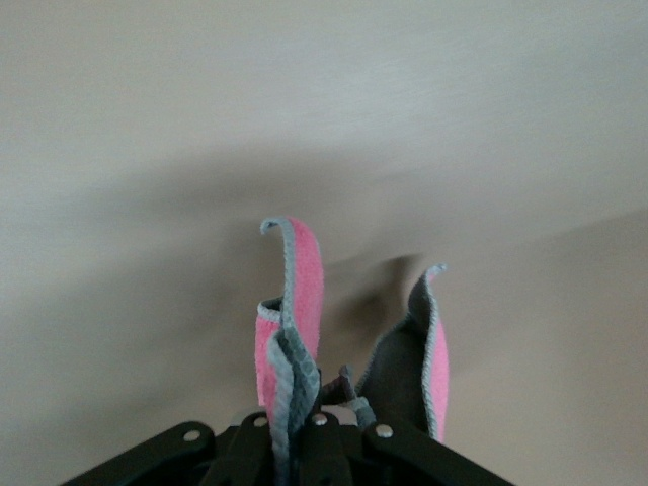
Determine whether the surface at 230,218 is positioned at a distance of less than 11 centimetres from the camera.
nope

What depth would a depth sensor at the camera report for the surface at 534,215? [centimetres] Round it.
About 25 centimetres.

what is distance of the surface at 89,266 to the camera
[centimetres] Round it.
It's roughly 24 centimetres from the lens.

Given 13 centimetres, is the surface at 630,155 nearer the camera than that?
nope

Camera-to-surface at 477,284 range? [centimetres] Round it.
Approximately 26 centimetres.

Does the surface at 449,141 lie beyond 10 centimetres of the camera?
yep

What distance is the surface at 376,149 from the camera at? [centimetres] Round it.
About 24 centimetres.

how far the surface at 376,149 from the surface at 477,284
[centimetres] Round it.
11 centimetres or so.

